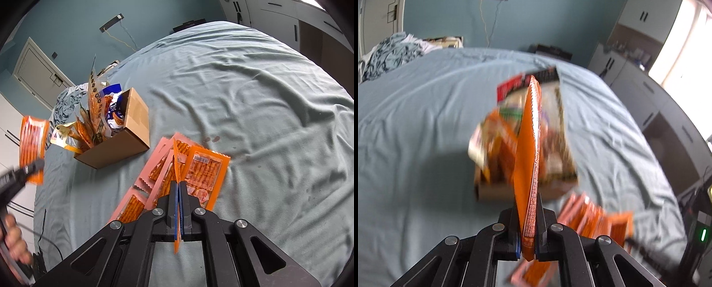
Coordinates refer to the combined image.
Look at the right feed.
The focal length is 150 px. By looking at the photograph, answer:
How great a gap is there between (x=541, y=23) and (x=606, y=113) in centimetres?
142.2

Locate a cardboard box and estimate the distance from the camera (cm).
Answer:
(504, 191), 23.1 cm

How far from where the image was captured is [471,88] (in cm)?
47.0

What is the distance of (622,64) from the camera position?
125.1 centimetres

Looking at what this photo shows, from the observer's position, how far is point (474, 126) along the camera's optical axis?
36.9cm

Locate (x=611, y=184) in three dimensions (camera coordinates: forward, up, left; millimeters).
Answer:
(381, -109, -213)

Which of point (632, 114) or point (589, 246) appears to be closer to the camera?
point (589, 246)

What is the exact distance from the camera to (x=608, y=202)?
34.2 centimetres

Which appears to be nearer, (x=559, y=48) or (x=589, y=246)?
(x=589, y=246)

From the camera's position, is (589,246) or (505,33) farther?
(505,33)

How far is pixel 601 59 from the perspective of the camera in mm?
1547

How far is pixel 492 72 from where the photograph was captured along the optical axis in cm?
58.2

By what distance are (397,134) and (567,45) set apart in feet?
6.233

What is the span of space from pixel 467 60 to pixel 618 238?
0.861m

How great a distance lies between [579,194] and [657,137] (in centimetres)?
126.5

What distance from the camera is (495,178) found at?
221 mm

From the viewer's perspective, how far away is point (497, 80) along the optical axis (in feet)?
1.804

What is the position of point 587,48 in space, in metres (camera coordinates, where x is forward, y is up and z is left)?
(1.617, 1.219, -0.674)

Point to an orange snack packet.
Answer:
[528, 145]
